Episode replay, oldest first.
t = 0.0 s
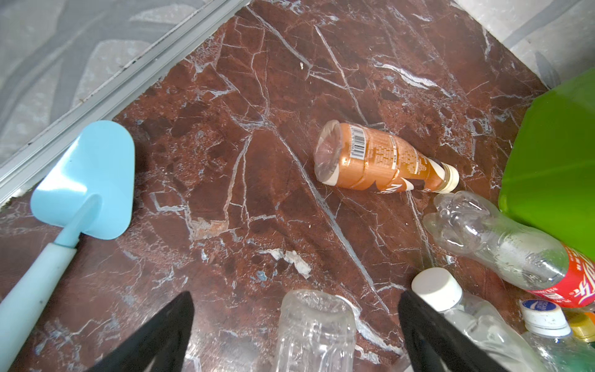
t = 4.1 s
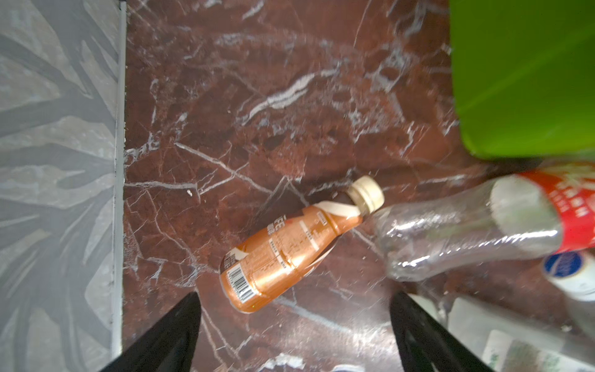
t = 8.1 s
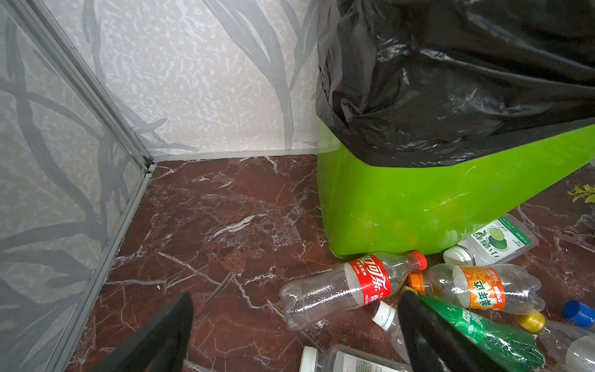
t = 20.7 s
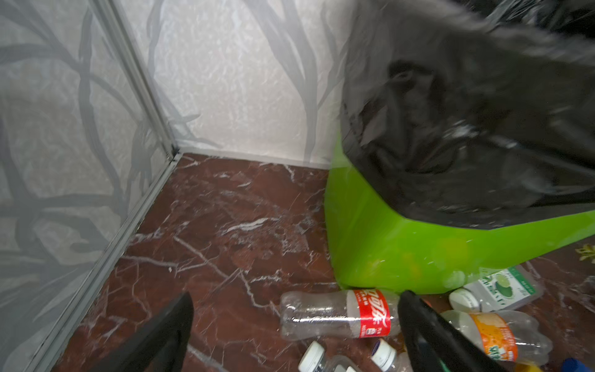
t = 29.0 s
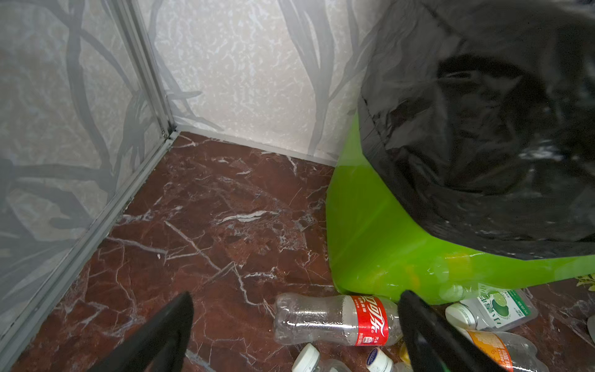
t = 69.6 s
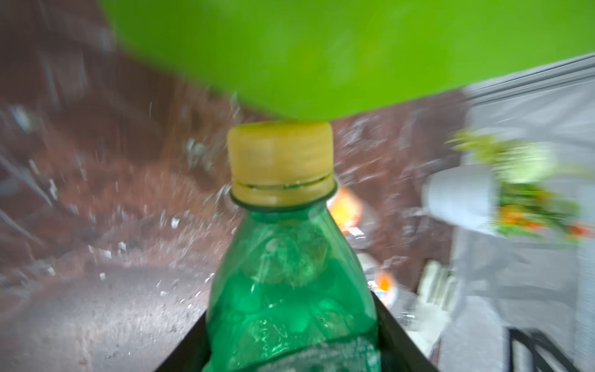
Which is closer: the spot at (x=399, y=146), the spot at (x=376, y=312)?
The spot at (x=376, y=312)
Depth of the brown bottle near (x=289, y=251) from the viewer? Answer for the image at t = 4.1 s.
About 180 mm
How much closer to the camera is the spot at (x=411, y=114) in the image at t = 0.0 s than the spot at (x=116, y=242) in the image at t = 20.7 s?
172 mm
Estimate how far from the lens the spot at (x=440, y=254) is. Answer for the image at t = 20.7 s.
About 261 mm
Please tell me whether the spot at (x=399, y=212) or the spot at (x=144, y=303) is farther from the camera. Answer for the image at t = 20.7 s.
The spot at (x=144, y=303)
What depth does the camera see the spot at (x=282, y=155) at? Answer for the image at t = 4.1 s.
About 243 mm
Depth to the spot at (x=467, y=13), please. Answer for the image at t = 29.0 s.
About 129 mm
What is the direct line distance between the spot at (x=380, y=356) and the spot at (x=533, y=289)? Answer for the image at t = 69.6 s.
About 647 mm
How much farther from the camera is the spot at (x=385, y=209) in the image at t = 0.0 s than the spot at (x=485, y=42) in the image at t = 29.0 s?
127 mm
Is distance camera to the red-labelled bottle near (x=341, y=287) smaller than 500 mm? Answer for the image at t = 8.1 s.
Yes
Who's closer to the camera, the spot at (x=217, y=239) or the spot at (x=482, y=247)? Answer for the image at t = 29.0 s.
The spot at (x=482, y=247)
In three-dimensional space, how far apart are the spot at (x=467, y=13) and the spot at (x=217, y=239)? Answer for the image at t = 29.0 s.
About 412 mm
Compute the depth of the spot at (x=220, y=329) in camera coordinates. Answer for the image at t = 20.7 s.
About 331 mm
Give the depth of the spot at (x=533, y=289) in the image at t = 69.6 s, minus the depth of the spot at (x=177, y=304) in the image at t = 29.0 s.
367 mm
